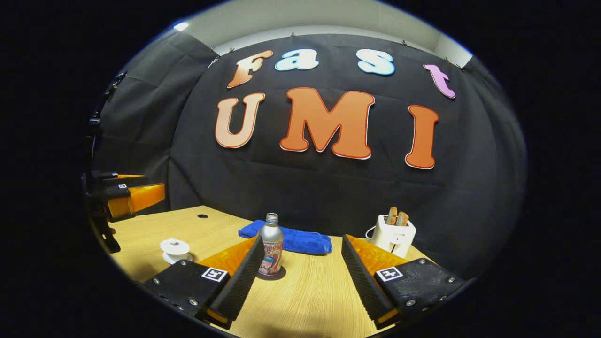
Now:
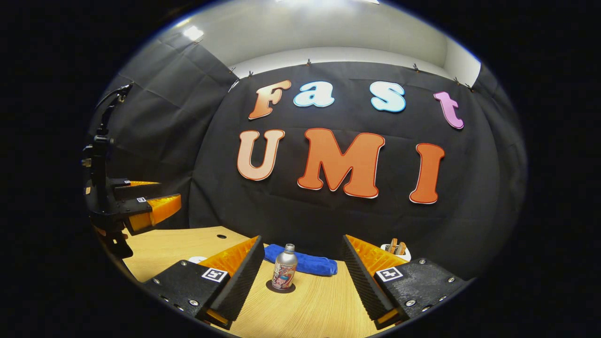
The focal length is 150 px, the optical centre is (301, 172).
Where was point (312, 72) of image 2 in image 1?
[295, 43]
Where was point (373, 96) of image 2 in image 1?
[359, 61]
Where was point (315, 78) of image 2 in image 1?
[299, 47]
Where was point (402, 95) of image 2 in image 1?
[390, 61]
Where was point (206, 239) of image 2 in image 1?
[187, 220]
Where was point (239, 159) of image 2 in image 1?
[217, 129]
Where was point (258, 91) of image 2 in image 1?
[238, 62]
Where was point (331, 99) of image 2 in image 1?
[315, 63]
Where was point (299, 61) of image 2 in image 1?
[282, 35]
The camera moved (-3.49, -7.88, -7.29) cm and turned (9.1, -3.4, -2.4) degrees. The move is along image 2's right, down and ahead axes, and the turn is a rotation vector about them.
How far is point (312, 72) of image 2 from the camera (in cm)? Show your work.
Match in image 1: (295, 43)
Lens distortion: too large to triangulate
Depth by eye: about 74.8 cm
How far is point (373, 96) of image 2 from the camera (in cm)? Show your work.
Match in image 1: (359, 61)
Lens distortion: too large to triangulate
Depth by eye: about 60.6 cm
